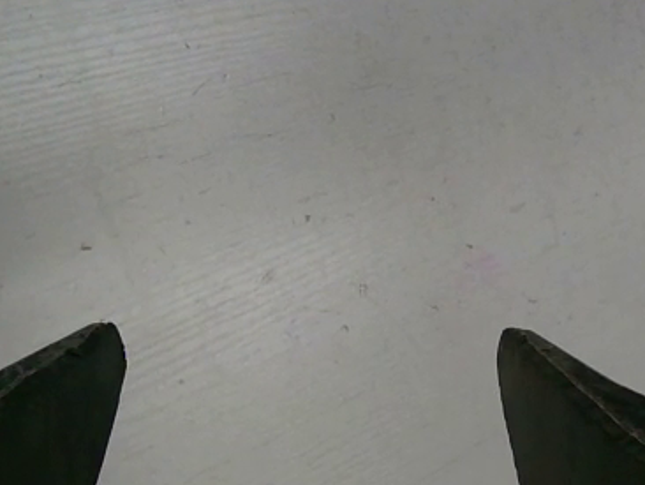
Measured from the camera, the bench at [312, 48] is 300 millimetres away.
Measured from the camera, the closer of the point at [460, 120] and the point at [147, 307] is the point at [147, 307].
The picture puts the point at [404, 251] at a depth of 333 millimetres.
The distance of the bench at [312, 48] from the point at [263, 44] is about 23 millimetres.
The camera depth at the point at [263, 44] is 289 millimetres.
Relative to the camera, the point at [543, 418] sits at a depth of 118 millimetres.
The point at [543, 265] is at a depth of 380 millimetres.
